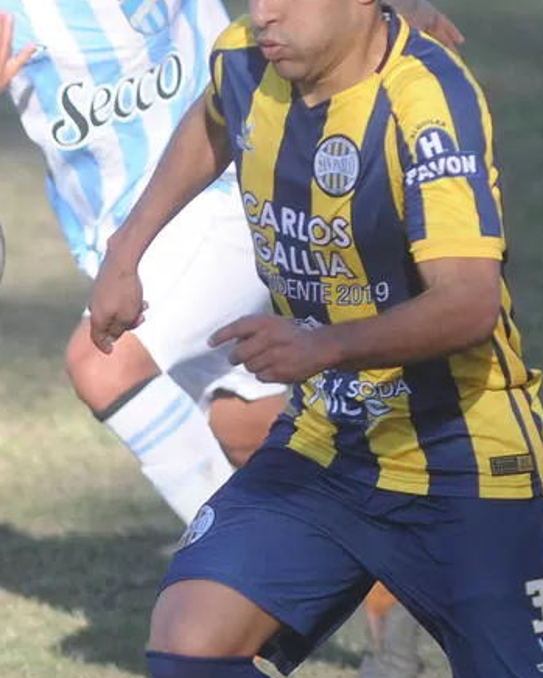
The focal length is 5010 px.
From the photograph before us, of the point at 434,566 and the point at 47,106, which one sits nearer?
the point at 434,566

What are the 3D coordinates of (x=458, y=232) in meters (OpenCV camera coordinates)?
(0.27, -0.15, 7.22)

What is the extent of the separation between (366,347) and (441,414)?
496mm

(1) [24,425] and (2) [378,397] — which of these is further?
(1) [24,425]

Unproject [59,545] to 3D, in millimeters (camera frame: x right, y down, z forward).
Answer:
(-552, 538, 13063)

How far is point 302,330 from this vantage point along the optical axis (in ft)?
23.4

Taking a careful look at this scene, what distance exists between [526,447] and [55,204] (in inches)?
182

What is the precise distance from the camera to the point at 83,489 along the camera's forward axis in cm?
1392

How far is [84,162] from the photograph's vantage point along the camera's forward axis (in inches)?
456

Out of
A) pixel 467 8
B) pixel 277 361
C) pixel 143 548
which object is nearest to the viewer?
pixel 277 361

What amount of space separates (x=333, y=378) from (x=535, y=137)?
557 inches

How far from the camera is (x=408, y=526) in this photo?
7612 millimetres

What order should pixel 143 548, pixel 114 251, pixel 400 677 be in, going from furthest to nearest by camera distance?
pixel 143 548 > pixel 400 677 > pixel 114 251

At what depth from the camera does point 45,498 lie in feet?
45.2

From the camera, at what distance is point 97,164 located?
11.6m

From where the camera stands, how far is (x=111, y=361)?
36.5 ft

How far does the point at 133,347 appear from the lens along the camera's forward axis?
11.1m

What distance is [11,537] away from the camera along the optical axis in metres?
13.2

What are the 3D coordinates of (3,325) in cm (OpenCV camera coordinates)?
(-91, -4, 1700)

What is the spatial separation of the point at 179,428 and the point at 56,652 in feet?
2.18

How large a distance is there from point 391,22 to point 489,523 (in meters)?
0.81

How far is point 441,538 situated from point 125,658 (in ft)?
13.4

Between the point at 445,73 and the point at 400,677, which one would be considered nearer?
the point at 445,73
